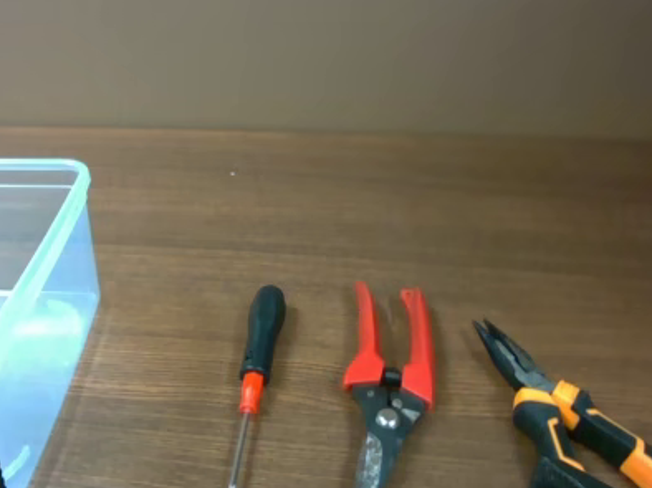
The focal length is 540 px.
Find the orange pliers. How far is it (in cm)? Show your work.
Pixel: (393, 392)
Endpoints: (356, 400), (432, 400)
Size in the image = 432 - 356 = 76 px
Real size ≈ 4.2 cm
Distance from the camera = focal length · real size / size in the image = 540 · 4.2 / 76 = 29.8 cm
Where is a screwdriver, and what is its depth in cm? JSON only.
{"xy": [267, 305], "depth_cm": 35.3}
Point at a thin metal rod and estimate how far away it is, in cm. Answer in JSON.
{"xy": [242, 439], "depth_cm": 28.6}
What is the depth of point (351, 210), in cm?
46.9
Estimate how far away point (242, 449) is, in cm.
28.2
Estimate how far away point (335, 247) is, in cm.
42.6
